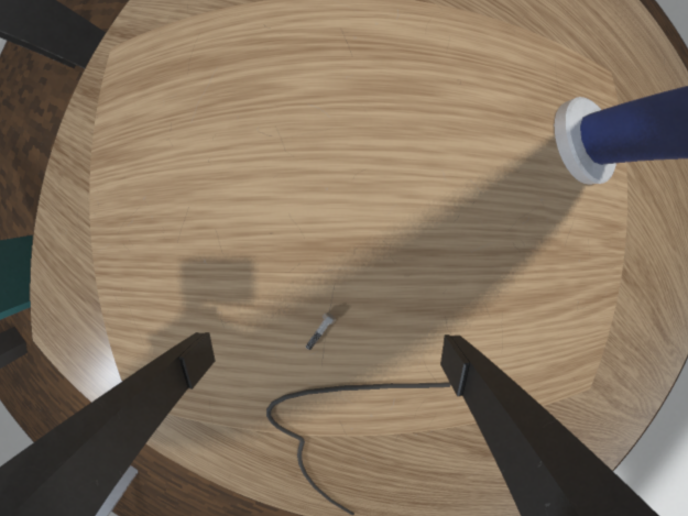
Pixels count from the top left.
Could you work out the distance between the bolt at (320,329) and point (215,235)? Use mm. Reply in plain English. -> Straight line: 114 mm.
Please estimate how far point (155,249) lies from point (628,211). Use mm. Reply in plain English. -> I get 517 mm.
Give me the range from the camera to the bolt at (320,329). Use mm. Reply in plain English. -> It's roughly 215 mm from the lens.
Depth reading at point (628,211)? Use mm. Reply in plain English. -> Looks like 208 mm.
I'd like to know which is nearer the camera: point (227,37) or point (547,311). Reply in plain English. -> Point (227,37) is nearer.
